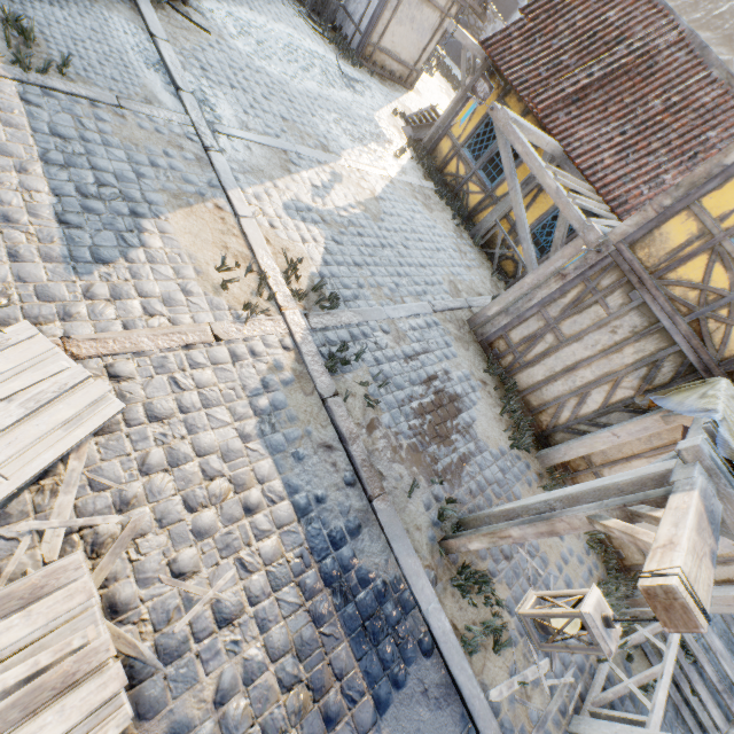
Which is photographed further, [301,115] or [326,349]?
[301,115]

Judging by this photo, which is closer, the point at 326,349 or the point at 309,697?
the point at 309,697

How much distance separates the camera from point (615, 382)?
6309 millimetres

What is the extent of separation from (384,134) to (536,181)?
459 cm

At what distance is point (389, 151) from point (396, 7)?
5352mm

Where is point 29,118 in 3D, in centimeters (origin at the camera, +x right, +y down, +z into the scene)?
(-418, -308, 455)

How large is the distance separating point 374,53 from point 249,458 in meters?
14.5

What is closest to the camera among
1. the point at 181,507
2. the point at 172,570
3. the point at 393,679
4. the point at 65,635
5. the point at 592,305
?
the point at 65,635

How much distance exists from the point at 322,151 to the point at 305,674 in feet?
29.8

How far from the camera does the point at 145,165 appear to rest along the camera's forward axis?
5.21m

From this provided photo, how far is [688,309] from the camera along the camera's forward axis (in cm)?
546

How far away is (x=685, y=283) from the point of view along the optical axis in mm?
5430

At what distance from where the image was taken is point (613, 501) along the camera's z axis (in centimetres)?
338

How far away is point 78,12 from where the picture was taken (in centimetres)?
602

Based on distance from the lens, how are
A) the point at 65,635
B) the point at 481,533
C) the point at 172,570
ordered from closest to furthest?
the point at 65,635, the point at 172,570, the point at 481,533

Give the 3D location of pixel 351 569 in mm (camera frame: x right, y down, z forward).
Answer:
(-173, 2258, 4094)

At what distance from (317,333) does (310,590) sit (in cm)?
330

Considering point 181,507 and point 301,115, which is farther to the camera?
point 301,115

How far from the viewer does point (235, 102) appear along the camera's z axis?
725cm

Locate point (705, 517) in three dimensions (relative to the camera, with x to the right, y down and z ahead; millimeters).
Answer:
(2397, 1067, 2596)

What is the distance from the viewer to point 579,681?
512 cm

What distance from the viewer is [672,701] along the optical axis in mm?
5938

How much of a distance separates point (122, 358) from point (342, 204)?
214 inches
